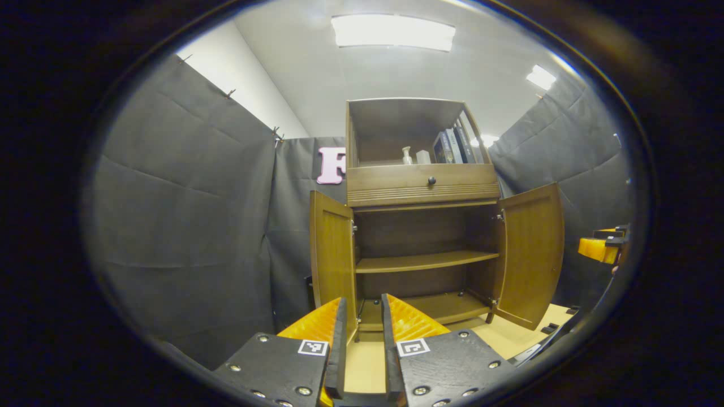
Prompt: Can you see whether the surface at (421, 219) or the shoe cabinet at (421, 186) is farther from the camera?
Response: the surface at (421, 219)

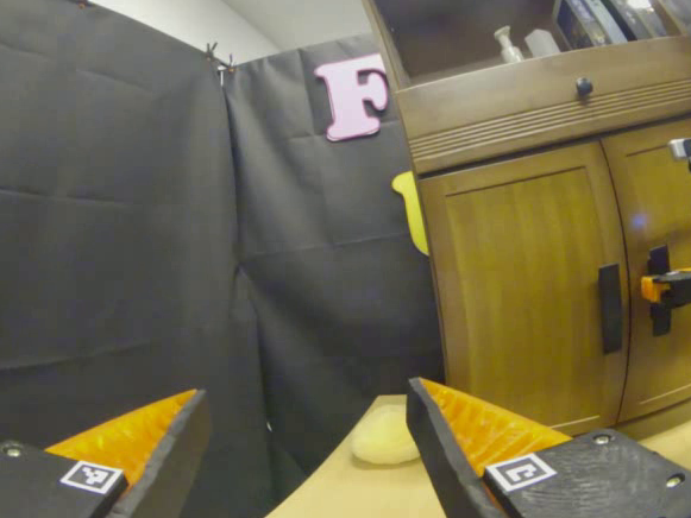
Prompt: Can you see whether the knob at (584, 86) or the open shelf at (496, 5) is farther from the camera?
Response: the open shelf

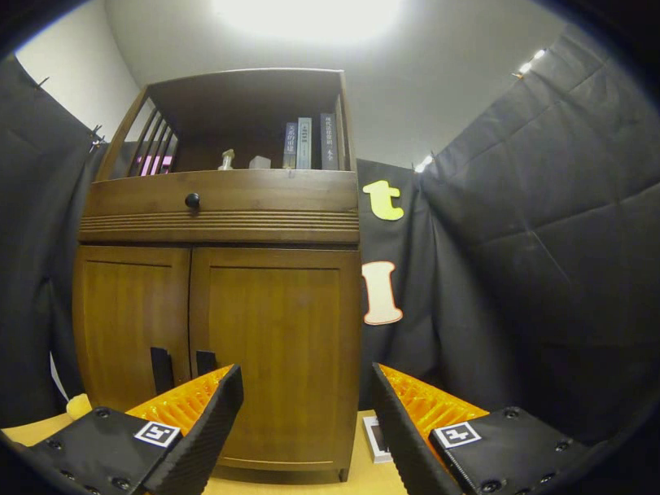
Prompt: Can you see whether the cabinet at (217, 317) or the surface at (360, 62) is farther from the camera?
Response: the surface at (360, 62)

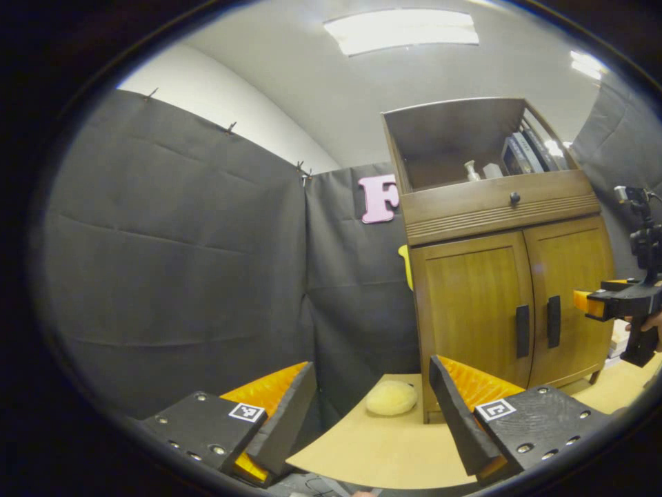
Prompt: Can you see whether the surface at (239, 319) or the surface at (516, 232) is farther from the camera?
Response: the surface at (239, 319)

